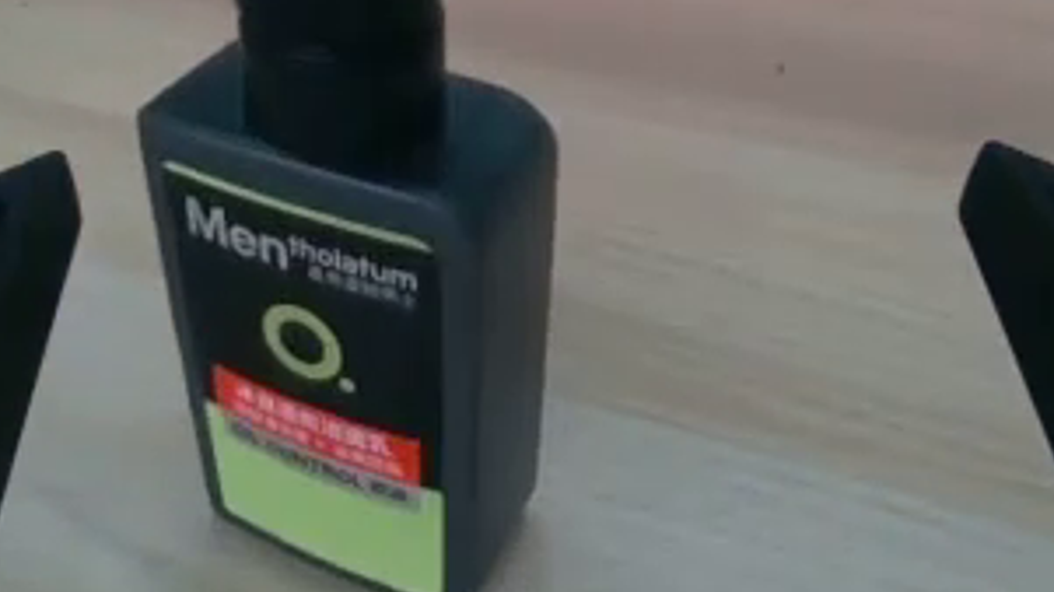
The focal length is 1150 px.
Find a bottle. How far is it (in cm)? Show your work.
Position in the image: (355, 306)
Edges: (156, 220), (551, 245)
Size in the image = √((551 − 156)² + (245 − 220)²) = 396 px
Physical size ≈ 6.9 cm
Distance = focal length × physical size / size in the image = 1150 × 6.9 / 396 = 20.0 cm
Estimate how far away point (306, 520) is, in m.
0.22
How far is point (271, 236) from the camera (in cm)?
19.1
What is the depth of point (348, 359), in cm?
19.7
